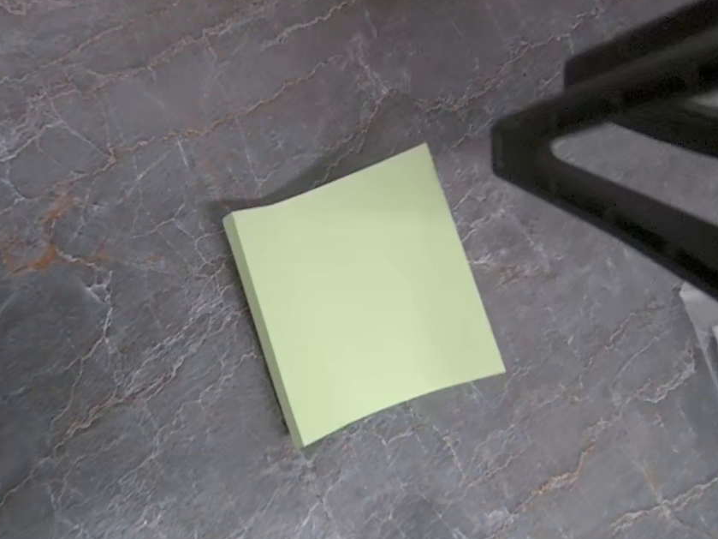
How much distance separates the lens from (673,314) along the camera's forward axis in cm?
30.6

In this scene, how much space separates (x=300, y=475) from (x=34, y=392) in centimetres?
9.1

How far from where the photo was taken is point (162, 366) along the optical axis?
17.6cm

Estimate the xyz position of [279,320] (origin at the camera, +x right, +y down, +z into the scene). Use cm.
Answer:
(-2.8, 1.6, 19.1)

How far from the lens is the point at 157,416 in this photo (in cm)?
17.2

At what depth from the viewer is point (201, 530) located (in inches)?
6.77

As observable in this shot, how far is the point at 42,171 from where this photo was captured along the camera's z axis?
16.7 cm

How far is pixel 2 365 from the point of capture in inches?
5.89

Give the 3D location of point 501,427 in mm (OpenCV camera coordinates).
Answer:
(51, 57, 242)

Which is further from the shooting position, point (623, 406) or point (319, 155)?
point (623, 406)

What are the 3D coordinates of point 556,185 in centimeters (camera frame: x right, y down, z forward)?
(4.8, -2.0, 16.8)

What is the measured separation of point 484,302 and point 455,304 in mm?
29

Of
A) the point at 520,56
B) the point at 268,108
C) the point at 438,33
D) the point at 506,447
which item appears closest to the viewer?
the point at 268,108

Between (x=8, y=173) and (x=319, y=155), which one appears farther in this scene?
(x=319, y=155)

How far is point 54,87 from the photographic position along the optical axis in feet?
0.574

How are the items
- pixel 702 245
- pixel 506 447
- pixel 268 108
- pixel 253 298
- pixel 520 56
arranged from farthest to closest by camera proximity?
pixel 520 56, pixel 506 447, pixel 268 108, pixel 253 298, pixel 702 245

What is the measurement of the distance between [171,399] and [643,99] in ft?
0.471

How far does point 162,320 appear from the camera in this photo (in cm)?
17.9

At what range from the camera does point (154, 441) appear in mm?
170

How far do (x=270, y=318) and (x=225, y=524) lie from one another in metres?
0.064

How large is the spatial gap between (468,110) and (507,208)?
43 millimetres

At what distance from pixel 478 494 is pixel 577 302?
0.303ft

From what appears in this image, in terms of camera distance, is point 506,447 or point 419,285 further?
point 506,447
